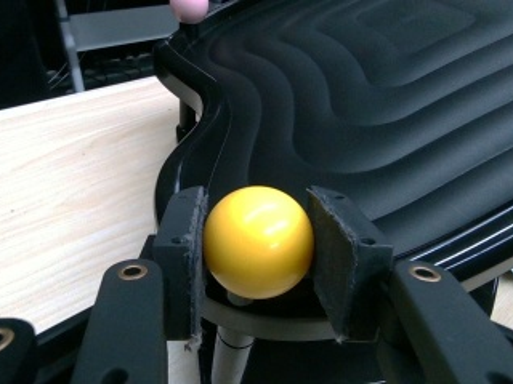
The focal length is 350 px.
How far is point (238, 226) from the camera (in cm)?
8.8
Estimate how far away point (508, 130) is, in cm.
12.7
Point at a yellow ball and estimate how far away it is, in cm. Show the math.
Pixel: (257, 245)
Endpoints: (258, 186), (258, 298)
Apparent size = 298 - 186 = 112 px
True size: about 2.9 cm
Distance from the camera = focal length * true size / apparent size = 350 * 2.9 / 112 = 9.1 cm
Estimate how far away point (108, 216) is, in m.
0.28
